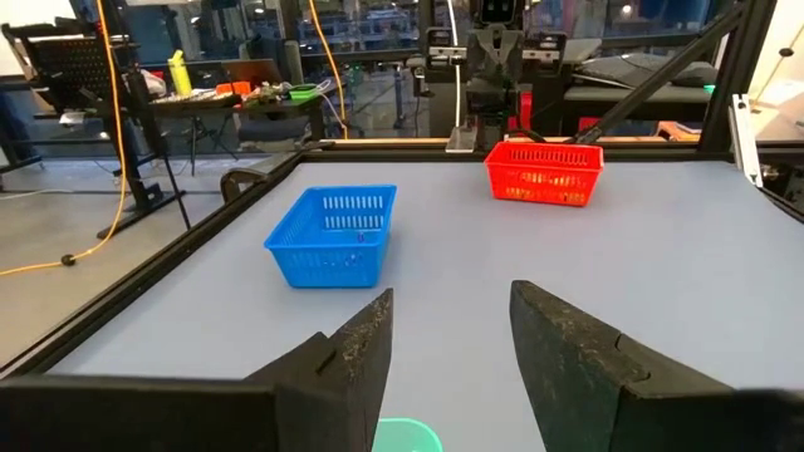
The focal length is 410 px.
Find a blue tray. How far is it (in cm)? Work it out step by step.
Pixel: (331, 265)
Opposite edges: (270, 236), (388, 236)
Size in the image = 388 - 270 = 118 px
Real size ≈ 11.6 cm
Distance = focal length · real size / size in the image = 410 · 11.6 / 118 = 40.3 cm
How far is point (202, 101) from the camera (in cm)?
193.7
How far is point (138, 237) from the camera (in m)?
2.420
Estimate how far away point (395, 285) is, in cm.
40.7
